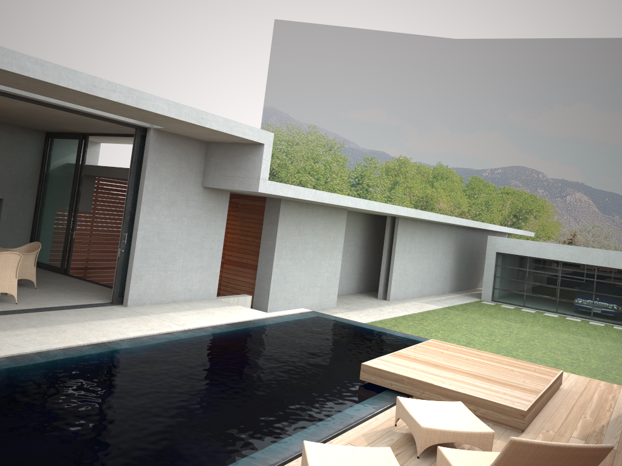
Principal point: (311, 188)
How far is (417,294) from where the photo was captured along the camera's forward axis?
2098 centimetres

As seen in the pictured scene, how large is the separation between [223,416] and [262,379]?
1.31 metres

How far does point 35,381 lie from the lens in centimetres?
555

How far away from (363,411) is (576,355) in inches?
388

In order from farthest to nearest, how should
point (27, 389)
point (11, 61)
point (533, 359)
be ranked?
point (533, 359) → point (11, 61) → point (27, 389)

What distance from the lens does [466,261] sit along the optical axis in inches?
1018

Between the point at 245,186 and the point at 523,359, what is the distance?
7434 millimetres

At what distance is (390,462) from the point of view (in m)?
4.01

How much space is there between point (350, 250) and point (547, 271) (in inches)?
340

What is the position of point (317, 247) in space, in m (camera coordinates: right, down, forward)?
(0.17, 1.63, 14.71)

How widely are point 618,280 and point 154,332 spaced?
61.5 feet

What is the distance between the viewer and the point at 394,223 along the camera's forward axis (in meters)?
19.6

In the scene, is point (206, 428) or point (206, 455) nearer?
point (206, 455)

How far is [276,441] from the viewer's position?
4795mm

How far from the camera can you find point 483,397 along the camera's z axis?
603 cm

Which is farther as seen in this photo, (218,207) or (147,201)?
(218,207)

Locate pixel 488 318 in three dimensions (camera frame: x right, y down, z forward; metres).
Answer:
(5.89, 4.34, 17.79)

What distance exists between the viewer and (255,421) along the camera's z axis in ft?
17.1

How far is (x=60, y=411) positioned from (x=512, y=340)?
12.4 meters

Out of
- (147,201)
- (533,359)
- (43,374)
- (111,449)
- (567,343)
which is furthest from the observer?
(567,343)

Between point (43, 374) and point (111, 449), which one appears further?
point (43, 374)

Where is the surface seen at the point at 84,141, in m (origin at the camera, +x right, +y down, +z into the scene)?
(-5.22, -1.08, 12.34)

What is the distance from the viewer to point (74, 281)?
1144 cm
